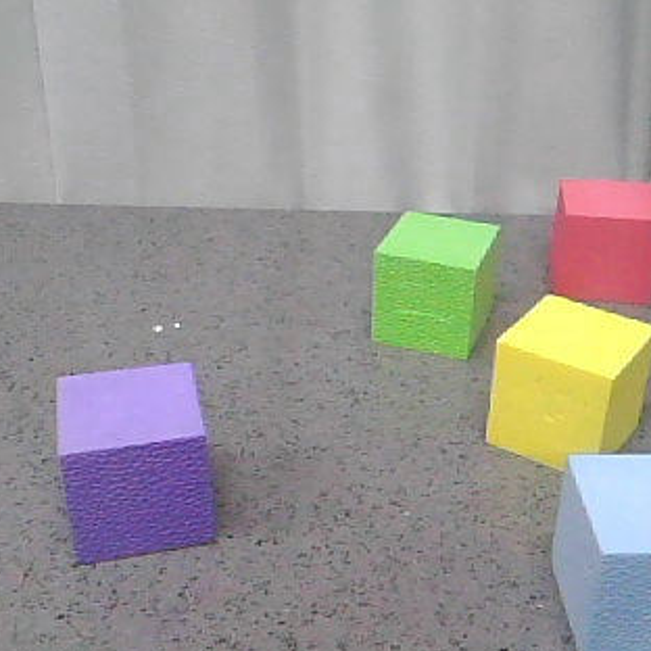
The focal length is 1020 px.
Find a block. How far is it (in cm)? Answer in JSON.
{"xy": [132, 443], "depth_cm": 41.8}
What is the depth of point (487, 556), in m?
0.45
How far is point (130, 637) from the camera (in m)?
0.41
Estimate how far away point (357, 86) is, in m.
0.72
